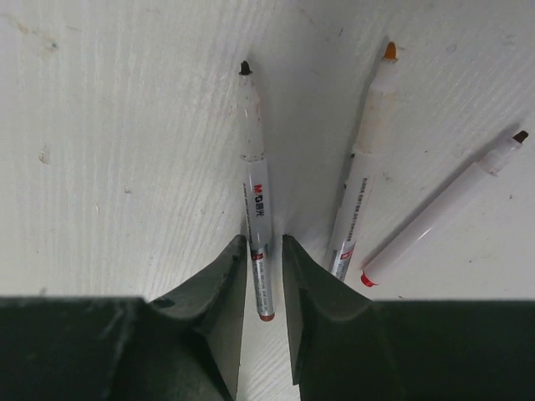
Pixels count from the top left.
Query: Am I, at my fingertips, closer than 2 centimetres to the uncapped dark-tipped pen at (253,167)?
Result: no
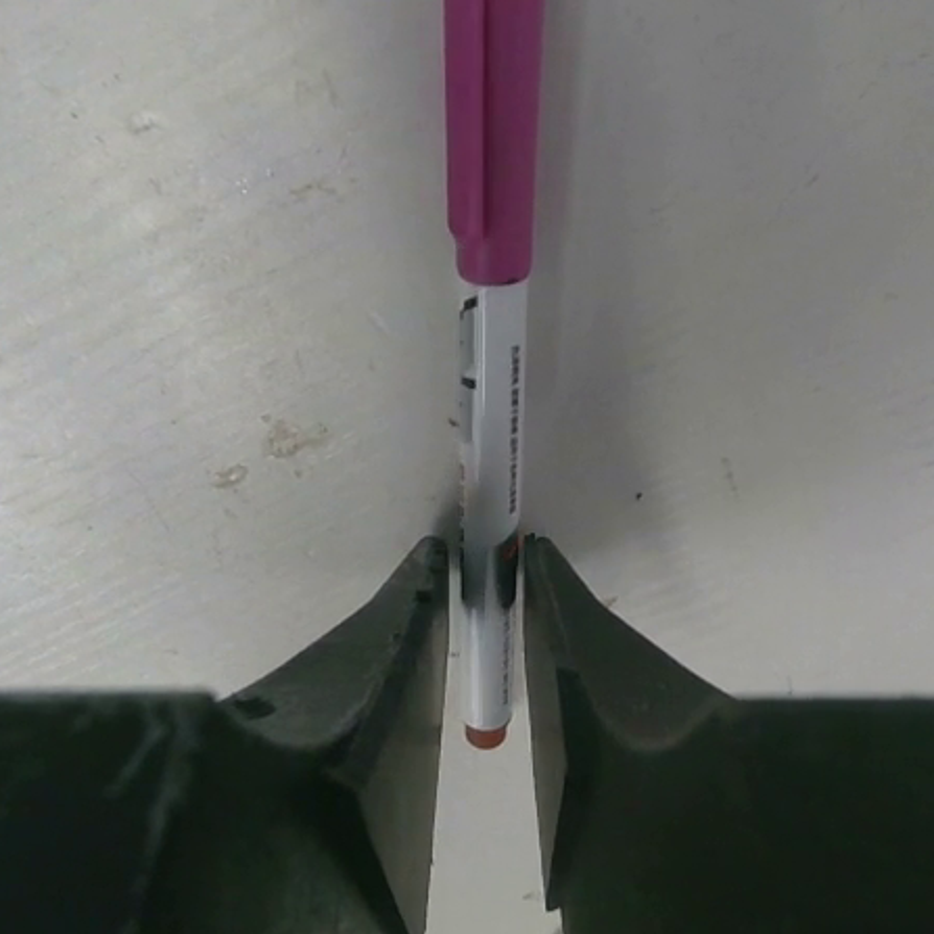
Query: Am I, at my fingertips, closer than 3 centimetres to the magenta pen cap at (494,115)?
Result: no
